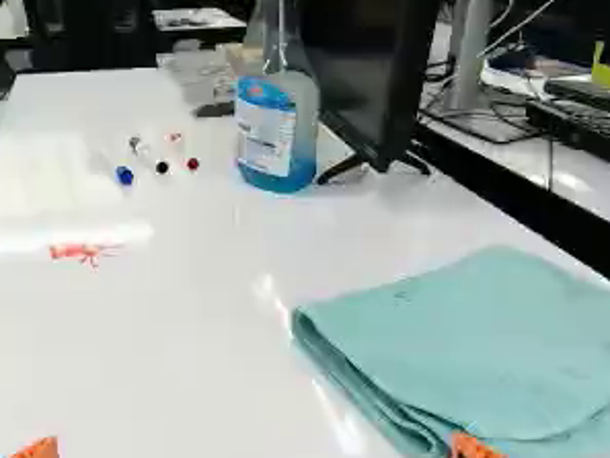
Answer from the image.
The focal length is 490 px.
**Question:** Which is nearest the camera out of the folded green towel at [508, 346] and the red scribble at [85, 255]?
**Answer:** The folded green towel

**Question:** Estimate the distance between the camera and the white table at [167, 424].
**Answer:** 286 mm

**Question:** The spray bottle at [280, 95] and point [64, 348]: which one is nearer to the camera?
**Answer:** Point [64, 348]

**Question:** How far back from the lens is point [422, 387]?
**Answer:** 310 mm

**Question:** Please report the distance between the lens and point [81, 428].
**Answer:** 275 mm

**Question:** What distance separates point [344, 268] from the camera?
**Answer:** 475 mm

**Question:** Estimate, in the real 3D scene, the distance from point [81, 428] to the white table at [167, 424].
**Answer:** 54 mm

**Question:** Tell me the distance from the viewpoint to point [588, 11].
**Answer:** 796 mm

